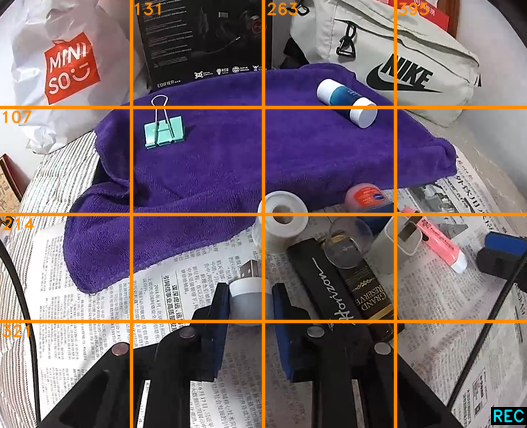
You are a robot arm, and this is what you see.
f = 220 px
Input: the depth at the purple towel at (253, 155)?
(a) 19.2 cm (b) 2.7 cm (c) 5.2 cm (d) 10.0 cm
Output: (a)
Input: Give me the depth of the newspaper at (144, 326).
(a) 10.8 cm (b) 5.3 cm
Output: (a)
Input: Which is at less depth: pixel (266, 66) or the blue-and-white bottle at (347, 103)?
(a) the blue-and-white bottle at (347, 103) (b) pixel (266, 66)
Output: (a)
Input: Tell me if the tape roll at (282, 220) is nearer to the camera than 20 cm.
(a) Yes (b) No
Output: (a)
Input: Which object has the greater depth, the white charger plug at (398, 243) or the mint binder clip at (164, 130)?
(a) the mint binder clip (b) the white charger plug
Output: (a)
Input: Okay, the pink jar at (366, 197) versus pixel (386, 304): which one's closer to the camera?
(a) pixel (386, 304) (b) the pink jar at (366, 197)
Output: (a)
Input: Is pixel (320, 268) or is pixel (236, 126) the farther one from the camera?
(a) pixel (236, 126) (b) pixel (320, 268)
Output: (a)
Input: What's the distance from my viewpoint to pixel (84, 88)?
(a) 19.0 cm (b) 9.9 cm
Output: (a)
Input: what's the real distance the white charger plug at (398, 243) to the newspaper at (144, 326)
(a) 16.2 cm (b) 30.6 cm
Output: (a)
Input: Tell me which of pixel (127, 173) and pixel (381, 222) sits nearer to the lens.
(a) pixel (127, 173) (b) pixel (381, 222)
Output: (b)
